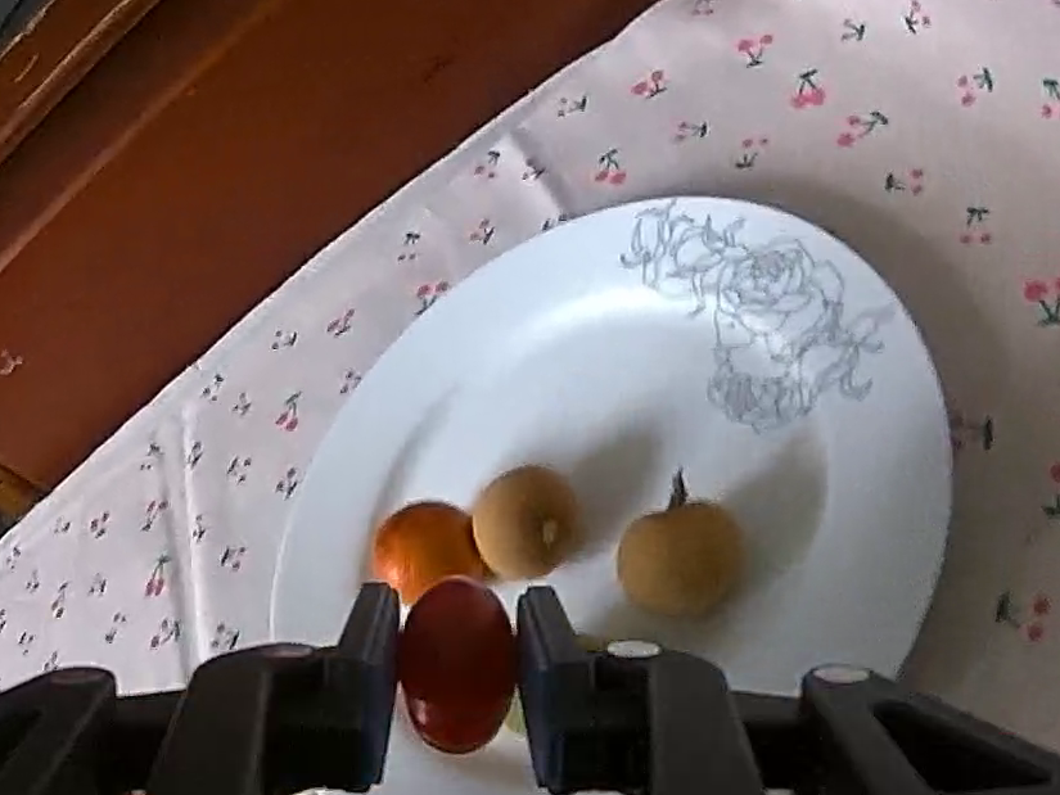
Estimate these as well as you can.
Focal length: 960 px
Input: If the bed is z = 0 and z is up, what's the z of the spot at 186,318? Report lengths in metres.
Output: 0.022
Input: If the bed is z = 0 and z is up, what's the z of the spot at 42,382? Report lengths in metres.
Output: 0.049
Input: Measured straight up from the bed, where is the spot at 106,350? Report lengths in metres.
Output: 0.038
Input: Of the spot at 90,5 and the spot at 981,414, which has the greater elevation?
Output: spot at 90,5
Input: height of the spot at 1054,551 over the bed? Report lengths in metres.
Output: 0.000
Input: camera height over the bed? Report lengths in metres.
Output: 0.208
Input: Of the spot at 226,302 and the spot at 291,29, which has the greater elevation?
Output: spot at 291,29
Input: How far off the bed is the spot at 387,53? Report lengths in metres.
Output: 0.057
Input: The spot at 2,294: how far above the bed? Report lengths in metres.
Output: 0.095
